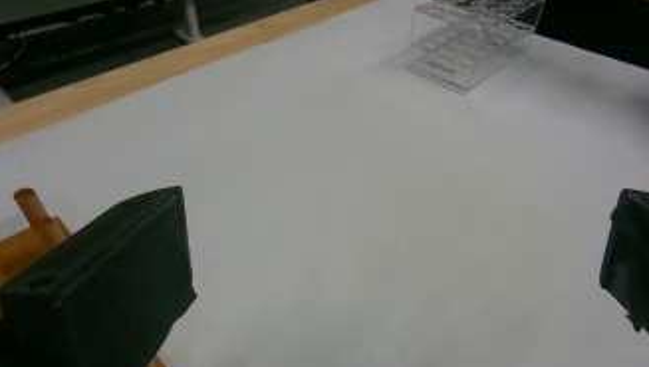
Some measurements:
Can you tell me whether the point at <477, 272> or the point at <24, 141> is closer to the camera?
The point at <477, 272>
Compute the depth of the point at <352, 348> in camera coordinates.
24.4 cm
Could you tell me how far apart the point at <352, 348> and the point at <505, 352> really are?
8.9 cm
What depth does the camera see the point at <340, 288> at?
27.5 cm
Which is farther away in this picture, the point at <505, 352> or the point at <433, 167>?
The point at <433, 167>
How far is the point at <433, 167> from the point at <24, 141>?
35.3 cm
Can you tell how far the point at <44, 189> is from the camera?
34.4 cm
